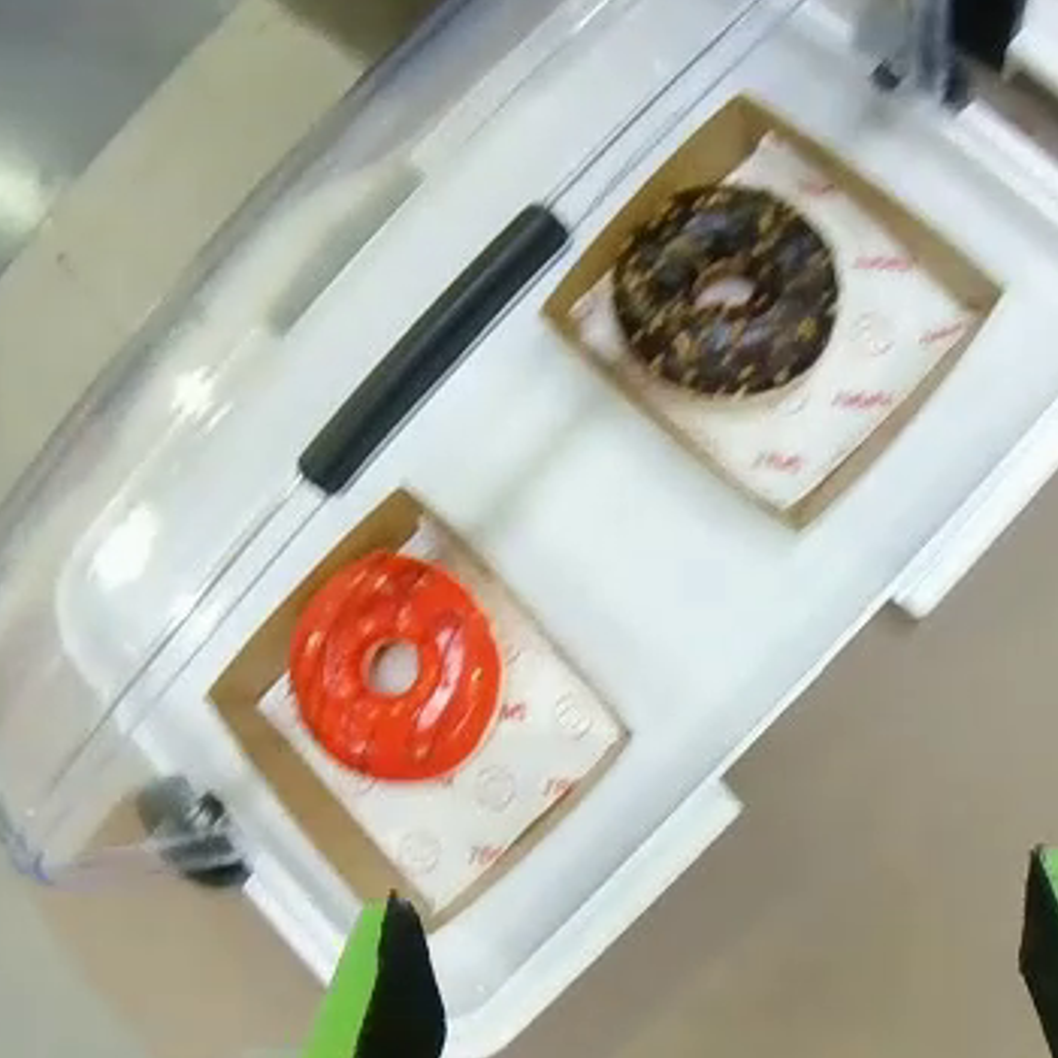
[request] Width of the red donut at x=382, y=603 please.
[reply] 9.2 cm
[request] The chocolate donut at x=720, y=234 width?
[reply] 8.9 cm
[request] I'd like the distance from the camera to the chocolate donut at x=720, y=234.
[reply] 43.0 cm
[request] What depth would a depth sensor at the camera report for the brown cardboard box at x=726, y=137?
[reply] 44.3 cm
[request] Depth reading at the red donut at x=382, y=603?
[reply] 43.8 cm
